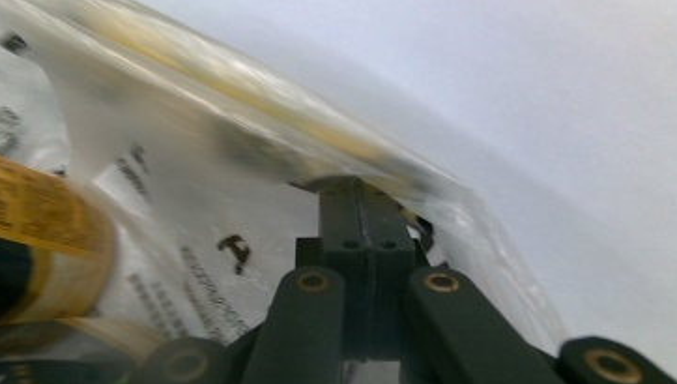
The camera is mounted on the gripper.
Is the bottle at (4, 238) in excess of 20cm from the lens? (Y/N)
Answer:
N
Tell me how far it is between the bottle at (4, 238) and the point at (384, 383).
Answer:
Close to 10.2cm.
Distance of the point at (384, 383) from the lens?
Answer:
Around 8.8cm.
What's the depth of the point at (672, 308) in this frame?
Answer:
Roughly 12.5cm.
